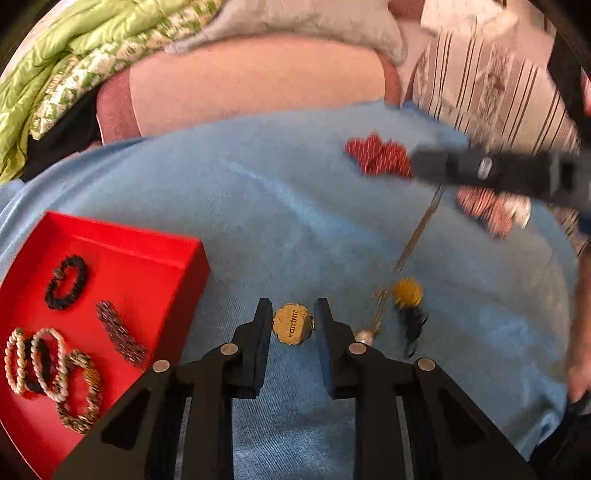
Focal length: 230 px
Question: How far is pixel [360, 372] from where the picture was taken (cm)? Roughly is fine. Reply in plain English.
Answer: It's roughly 7 centimetres from the lens.

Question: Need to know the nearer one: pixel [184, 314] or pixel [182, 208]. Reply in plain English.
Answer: That's pixel [184, 314].

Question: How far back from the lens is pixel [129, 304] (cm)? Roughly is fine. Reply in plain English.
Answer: Roughly 13 centimetres from the viewpoint.

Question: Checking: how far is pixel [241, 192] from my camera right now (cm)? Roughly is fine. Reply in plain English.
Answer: 22 centimetres, roughly.

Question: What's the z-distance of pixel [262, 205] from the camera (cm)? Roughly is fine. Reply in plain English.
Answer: 21 centimetres or so.

